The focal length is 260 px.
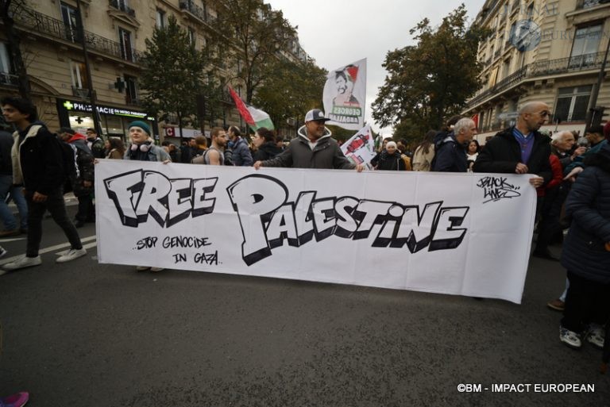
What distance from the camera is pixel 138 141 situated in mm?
3572

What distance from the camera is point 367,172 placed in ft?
9.51

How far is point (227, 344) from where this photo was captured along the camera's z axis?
2193 millimetres

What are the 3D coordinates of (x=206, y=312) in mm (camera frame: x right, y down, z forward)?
(-976, 1090, 2613)

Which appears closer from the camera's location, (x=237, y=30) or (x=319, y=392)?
(x=319, y=392)

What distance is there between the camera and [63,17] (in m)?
16.9

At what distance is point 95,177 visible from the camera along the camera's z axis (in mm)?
3361

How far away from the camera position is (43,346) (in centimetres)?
216

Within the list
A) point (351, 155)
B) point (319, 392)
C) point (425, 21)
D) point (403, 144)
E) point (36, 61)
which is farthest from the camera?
point (425, 21)

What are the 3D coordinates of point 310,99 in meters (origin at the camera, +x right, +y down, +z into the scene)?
(0.43, -8.69, 21.94)

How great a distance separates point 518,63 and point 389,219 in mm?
34142

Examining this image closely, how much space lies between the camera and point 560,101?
22031 mm

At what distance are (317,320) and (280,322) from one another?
0.35 m

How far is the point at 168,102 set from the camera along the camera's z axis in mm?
17188

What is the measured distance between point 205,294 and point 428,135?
4890 mm

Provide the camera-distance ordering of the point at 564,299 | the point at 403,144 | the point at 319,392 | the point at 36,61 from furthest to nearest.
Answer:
the point at 36,61
the point at 403,144
the point at 564,299
the point at 319,392

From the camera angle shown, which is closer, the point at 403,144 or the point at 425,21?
the point at 403,144

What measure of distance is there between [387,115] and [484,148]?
24.1 metres

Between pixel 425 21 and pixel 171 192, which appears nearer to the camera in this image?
pixel 171 192

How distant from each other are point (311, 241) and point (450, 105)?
2290 cm

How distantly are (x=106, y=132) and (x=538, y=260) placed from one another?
2448cm

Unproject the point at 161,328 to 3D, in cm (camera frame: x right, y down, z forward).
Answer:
(-130, 114, 238)

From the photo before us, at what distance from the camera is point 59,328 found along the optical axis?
93.7 inches
